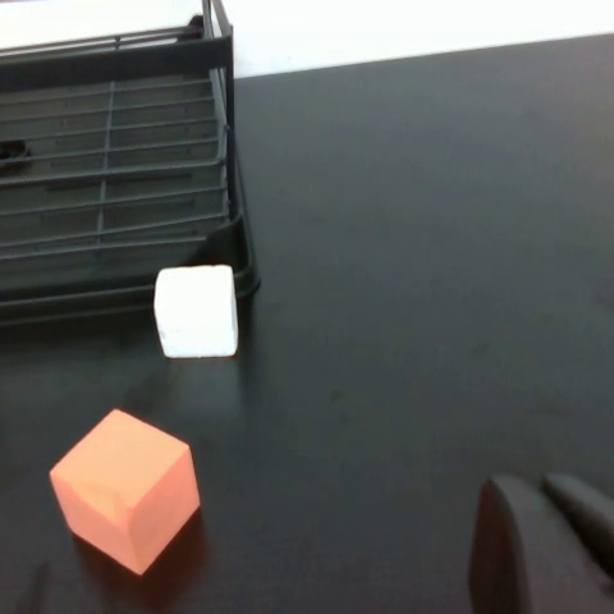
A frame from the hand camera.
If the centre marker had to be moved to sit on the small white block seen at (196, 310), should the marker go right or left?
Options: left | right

left

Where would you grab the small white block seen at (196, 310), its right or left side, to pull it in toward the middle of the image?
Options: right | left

right

